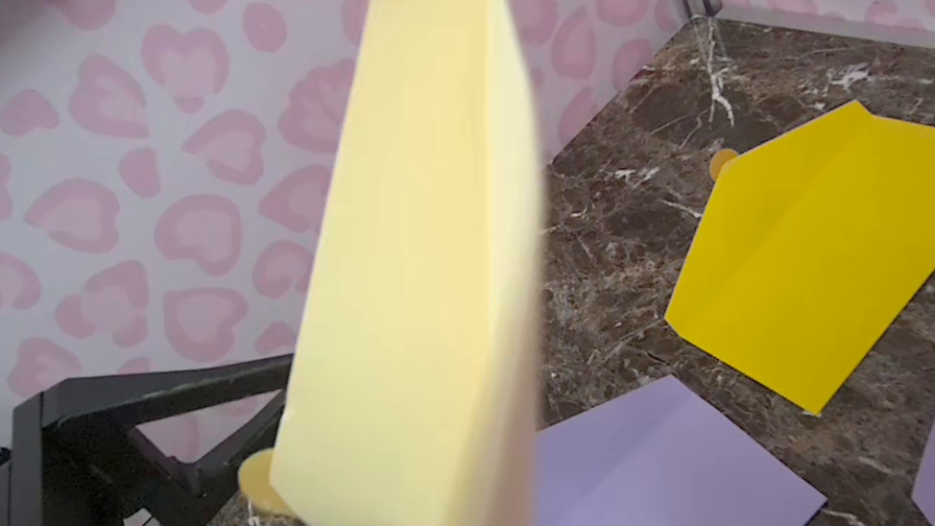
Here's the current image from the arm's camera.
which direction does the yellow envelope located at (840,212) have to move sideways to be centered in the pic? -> Left.
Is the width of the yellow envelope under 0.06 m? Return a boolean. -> False
